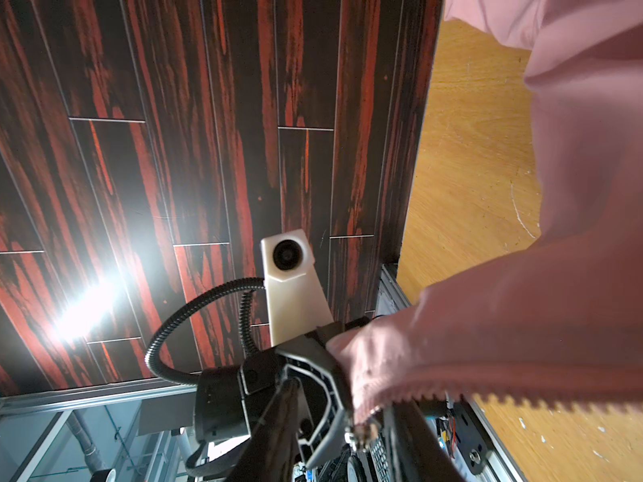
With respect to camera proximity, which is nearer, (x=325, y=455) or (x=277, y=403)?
(x=277, y=403)

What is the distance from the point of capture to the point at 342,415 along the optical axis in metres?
0.117

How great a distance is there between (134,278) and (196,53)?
0.443m

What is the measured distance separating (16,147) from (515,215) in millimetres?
756

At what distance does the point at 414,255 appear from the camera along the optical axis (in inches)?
21.19

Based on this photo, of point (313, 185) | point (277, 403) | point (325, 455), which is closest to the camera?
point (277, 403)

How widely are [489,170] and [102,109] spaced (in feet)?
1.993

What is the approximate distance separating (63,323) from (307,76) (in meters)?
0.717

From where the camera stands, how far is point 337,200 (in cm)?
61.0

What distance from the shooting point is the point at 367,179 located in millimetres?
601

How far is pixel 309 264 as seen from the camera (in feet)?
0.647

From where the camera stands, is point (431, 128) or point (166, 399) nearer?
point (431, 128)

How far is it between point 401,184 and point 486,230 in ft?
0.971

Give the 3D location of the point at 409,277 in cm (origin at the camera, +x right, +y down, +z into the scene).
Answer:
(19.2, 7.4, 56.8)

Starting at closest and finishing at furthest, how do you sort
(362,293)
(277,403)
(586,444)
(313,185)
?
(277,403), (586,444), (313,185), (362,293)

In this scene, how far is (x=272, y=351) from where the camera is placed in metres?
0.183

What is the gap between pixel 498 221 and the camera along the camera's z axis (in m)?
0.325

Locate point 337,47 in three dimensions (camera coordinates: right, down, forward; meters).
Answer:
(0.031, -0.329, 0.484)

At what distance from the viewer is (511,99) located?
0.983ft

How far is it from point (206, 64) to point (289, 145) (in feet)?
0.595

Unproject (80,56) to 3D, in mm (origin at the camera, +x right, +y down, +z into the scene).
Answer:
(-369, -267, 435)

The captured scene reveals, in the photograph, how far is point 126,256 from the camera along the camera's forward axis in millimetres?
584

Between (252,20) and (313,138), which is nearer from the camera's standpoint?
(252,20)
